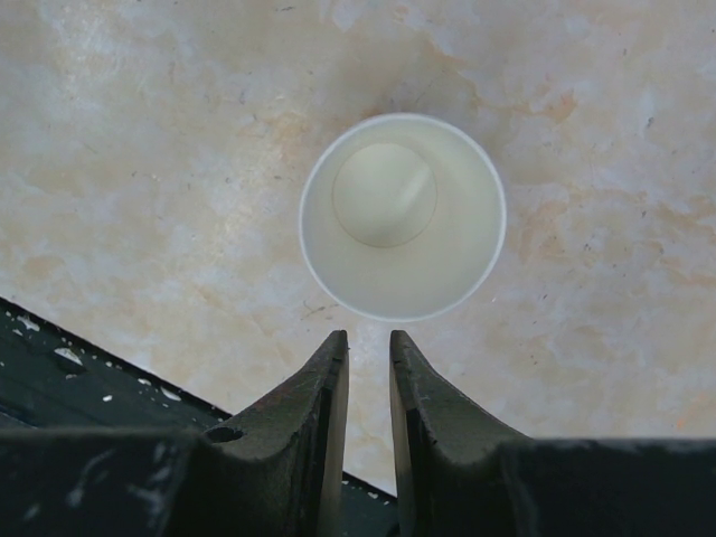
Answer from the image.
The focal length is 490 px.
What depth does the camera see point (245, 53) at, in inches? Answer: 10.5
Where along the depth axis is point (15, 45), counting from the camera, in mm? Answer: 261
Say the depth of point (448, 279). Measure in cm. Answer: 23.5
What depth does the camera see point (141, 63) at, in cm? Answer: 26.5
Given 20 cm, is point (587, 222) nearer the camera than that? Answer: No
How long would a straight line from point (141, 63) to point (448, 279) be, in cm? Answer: 20.0
